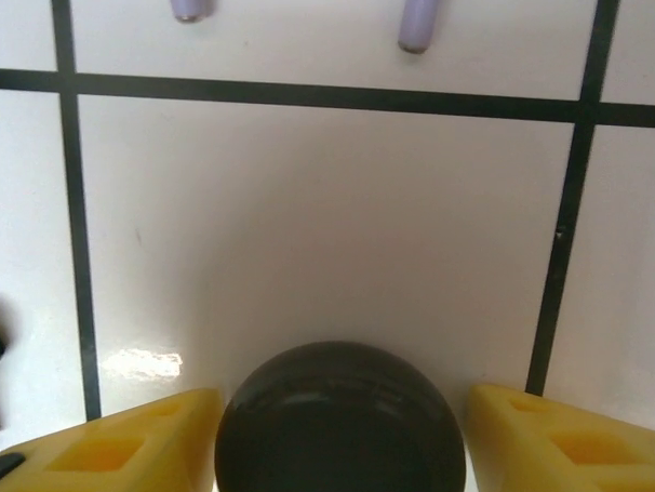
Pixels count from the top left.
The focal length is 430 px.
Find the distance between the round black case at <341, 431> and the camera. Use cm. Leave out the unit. 7.5
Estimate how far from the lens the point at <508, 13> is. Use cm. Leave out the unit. 7.5
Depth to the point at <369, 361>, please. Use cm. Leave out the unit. 7.9
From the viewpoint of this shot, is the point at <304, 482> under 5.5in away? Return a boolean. True
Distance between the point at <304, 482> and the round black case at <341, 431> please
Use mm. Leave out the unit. 13
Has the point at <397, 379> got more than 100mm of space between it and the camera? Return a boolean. False
